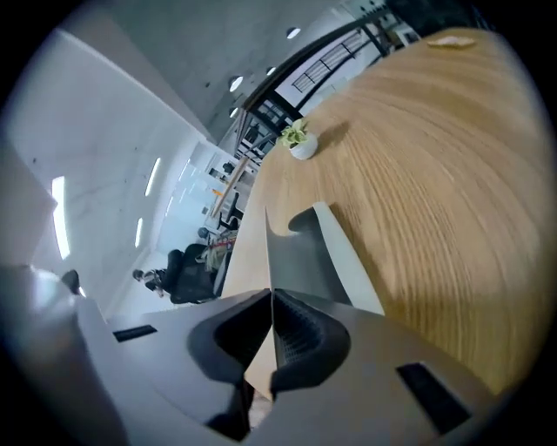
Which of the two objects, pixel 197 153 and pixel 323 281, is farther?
pixel 197 153

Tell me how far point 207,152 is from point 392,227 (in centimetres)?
541.2

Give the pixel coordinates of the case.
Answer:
[300, 257]

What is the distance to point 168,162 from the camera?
3.463 m

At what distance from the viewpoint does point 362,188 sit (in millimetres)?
140

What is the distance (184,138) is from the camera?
3374mm

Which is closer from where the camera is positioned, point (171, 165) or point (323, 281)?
point (323, 281)

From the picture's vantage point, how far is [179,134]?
10.581 ft

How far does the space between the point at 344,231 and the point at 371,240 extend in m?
0.033

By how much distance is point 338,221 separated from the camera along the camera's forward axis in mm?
151

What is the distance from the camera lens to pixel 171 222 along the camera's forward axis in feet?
13.874

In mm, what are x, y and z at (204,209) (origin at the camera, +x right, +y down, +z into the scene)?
(-2449, -522, 4132)

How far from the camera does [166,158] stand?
3368mm

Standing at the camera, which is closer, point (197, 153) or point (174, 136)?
point (174, 136)

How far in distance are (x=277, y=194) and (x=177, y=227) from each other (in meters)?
5.548

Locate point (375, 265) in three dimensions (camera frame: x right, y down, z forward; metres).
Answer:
(0.086, 0.036, 0.097)

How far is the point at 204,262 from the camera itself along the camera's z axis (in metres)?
0.874

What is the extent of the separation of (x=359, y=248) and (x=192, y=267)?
1.072 m
